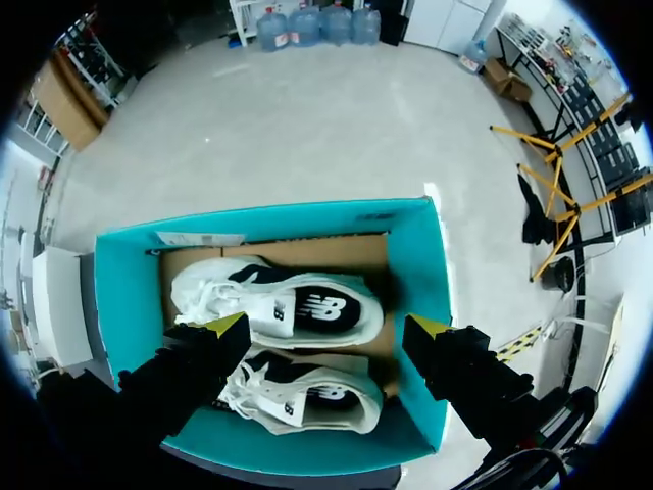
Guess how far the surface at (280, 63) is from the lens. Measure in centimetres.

approx. 136.1 centimetres

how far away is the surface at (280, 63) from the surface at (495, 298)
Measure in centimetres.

approx. 241.8 centimetres

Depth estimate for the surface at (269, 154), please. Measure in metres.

approx. 1.176 metres

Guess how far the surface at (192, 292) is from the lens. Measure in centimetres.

approx. 22.1 centimetres

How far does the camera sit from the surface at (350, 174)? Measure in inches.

approx. 45.6 inches

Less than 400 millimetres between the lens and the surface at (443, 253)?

yes

